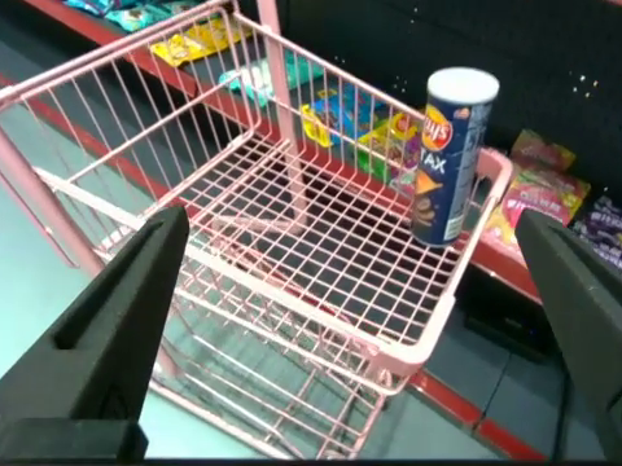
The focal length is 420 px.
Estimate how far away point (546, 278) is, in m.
0.112
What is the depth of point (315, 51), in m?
0.998
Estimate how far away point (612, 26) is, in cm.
66.7
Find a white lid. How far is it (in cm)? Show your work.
Position in the image: (467, 86)
Edges: (428, 86), (498, 86)
Apparent size = 498 - 428 = 70 px
Physical size ~ 6.8 cm
Distance = focal length * physical size / apparent size = 420 * 6.8 / 70 = 40.8 cm
